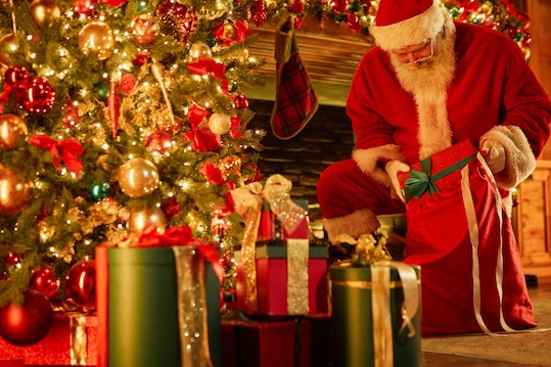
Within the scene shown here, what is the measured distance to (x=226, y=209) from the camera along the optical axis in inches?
89.4

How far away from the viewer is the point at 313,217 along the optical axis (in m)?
4.46

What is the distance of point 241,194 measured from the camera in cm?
188

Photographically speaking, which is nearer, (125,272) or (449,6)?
(125,272)

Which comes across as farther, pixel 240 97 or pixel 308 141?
pixel 308 141

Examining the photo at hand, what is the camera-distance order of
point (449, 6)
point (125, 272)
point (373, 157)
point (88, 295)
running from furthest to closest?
point (449, 6)
point (373, 157)
point (88, 295)
point (125, 272)

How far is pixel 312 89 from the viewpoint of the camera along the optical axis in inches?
154

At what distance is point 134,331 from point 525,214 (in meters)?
3.86

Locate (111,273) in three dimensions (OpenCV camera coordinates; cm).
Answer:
(-35, 19, 160)

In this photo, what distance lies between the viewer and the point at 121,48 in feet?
7.17

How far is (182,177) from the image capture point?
86.6 inches

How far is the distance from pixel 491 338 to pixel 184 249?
1080 mm

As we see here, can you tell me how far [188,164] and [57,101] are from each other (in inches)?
16.0

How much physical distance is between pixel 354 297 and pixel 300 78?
2213mm

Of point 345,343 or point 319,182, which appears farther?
point 319,182

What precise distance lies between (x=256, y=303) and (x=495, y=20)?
133 inches

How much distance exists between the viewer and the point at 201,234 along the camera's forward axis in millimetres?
2478

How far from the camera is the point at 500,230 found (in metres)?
2.38

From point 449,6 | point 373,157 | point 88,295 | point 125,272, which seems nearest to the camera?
point 125,272

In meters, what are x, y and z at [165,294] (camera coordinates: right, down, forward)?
(-0.23, 0.24, 1.59)

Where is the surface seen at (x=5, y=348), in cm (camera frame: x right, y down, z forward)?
(-78, 47, 217)

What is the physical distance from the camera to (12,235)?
2.06m

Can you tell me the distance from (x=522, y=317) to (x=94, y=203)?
4.51ft
